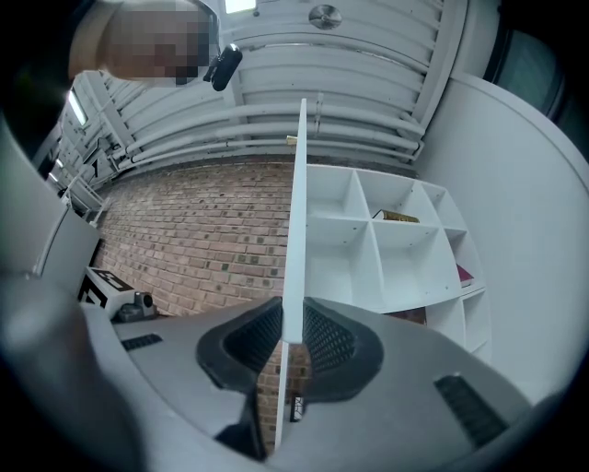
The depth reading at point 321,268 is 25 in.
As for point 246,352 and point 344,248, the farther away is point 344,248.
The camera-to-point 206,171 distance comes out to 45 in.
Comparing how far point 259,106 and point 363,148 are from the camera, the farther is point 363,148.
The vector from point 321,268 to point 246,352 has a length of 23 in.
